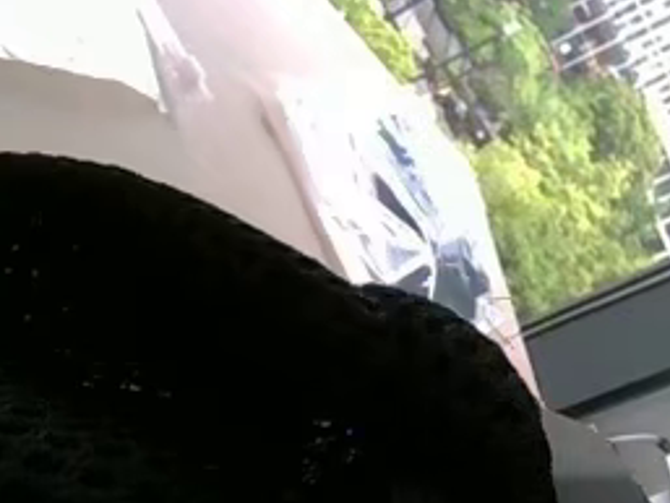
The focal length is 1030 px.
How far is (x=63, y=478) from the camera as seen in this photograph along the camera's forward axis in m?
0.081

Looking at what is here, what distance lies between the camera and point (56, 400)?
9.5 cm

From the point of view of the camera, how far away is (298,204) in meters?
0.481

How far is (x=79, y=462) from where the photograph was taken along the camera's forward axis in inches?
3.29

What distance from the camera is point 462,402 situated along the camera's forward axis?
0.243 feet

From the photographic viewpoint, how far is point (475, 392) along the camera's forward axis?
0.245 feet
